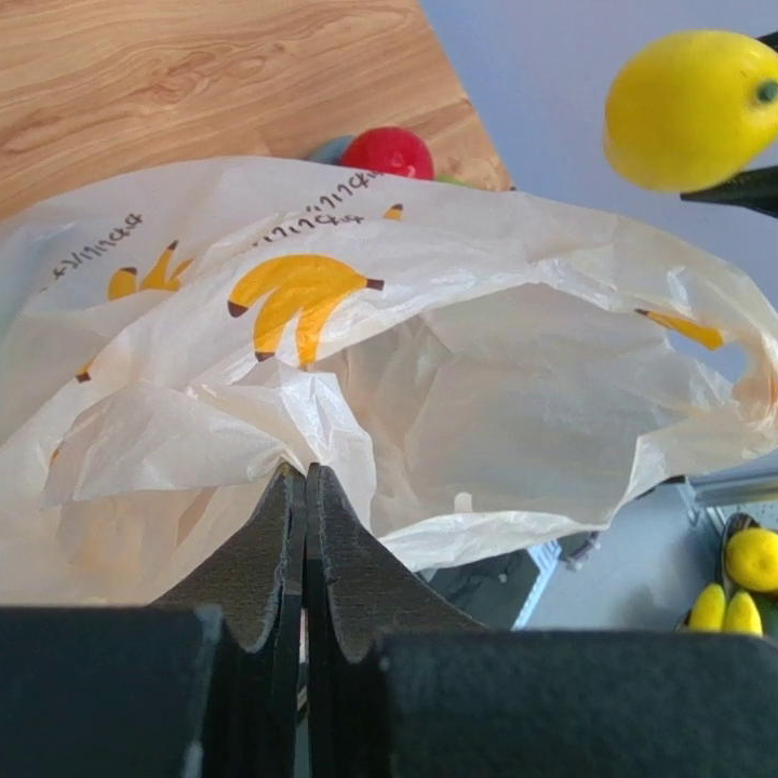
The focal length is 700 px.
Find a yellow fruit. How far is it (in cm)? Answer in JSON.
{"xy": [705, 90], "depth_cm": 24.3}
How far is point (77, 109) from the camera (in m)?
0.45
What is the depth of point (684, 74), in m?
0.25
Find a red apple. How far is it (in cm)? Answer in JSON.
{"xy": [388, 149], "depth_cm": 53.4}
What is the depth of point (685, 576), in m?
0.85
